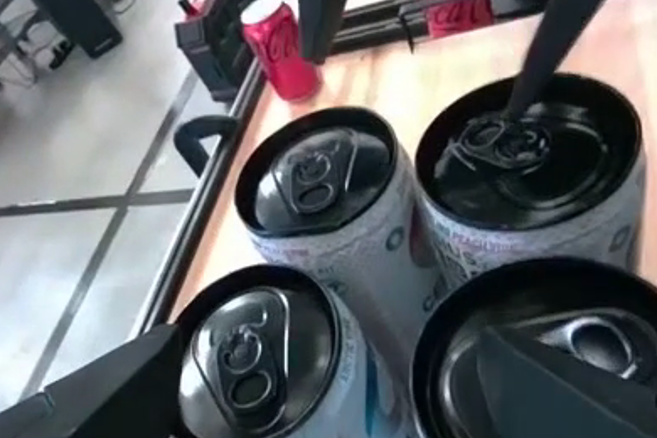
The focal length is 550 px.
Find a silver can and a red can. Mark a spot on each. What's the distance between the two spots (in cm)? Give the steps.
Silver can: pixel (529, 182), depth ≈ 13.2 cm
Red can: pixel (268, 17), depth ≈ 63.9 cm
Offset in the image plane ≈ 27.6 cm
Depth offset = 63.9 - 13.2 = 50.7 cm
Total distance = √(offset in the image plane² + depth offset²) = √(27.6² + 50.7²) = 57.7 cm
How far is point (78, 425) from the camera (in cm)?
6.5
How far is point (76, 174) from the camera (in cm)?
273.6
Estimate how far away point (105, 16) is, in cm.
341.0
